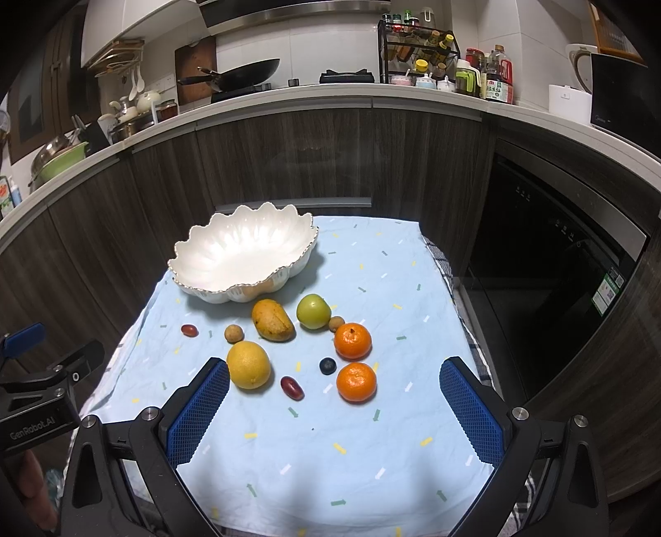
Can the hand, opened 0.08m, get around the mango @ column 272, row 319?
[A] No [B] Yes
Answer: [B]
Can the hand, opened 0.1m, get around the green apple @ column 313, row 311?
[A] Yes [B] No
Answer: [A]
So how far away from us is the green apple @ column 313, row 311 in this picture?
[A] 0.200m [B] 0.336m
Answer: [B]
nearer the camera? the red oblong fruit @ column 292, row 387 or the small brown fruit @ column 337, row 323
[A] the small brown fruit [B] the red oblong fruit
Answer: [B]
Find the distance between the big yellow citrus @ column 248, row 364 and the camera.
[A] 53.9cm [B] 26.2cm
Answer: [B]
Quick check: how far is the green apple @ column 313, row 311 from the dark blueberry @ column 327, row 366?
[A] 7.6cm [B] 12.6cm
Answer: [A]
